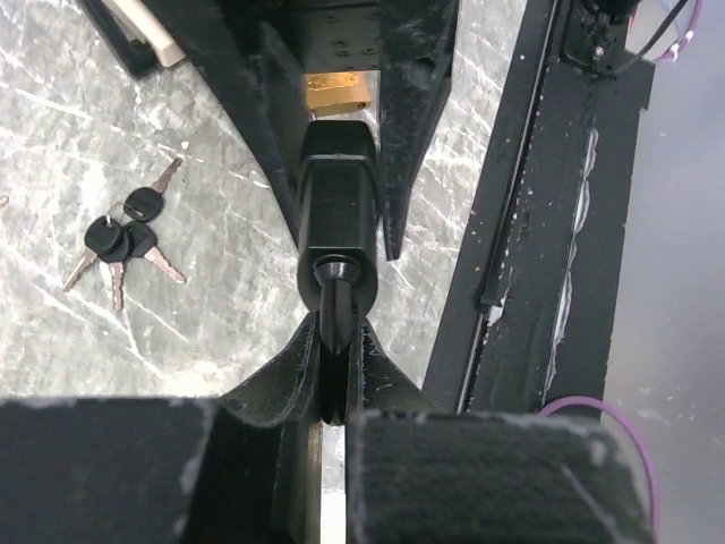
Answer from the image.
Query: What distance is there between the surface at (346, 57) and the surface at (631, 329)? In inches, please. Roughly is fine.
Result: 15in
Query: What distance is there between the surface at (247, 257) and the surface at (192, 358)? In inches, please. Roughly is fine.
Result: 3in
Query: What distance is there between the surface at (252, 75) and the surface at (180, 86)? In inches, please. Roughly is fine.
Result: 12in
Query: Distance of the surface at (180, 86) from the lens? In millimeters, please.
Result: 384mm
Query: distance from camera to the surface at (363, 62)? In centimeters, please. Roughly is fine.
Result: 17cm
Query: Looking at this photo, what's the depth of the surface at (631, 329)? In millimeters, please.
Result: 409mm
